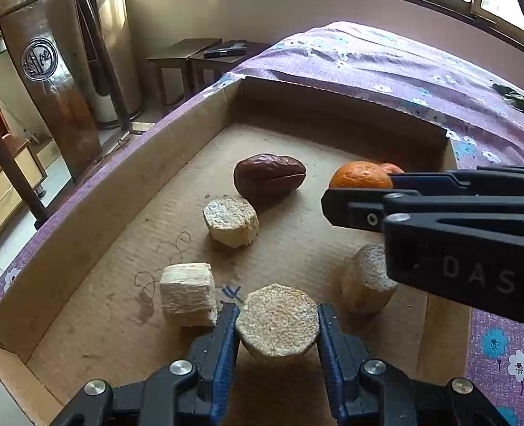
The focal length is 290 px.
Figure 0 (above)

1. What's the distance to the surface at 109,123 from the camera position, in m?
1.714 m
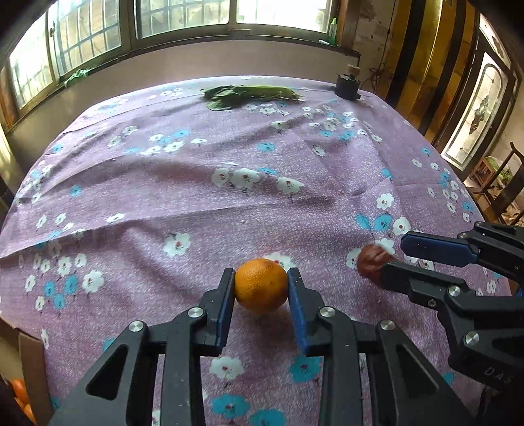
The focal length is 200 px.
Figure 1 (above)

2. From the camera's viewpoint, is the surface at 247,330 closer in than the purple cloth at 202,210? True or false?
true
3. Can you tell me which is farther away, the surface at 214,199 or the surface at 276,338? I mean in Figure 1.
the surface at 214,199
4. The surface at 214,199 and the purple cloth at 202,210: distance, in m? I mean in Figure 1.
0.016 m
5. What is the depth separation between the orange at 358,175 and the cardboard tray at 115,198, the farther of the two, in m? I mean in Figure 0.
0.022 m
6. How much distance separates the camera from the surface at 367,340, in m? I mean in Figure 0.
0.131 m
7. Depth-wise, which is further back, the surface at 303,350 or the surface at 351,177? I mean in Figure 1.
the surface at 351,177
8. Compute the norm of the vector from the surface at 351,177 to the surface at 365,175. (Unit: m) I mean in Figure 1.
0.017 m
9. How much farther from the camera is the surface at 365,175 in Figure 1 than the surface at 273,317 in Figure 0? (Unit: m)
0.110 m
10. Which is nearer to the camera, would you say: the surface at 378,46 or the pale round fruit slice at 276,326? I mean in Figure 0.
the pale round fruit slice at 276,326
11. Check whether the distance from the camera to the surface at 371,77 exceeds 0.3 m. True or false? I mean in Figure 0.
true
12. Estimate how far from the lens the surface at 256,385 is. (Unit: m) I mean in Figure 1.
0.099 m
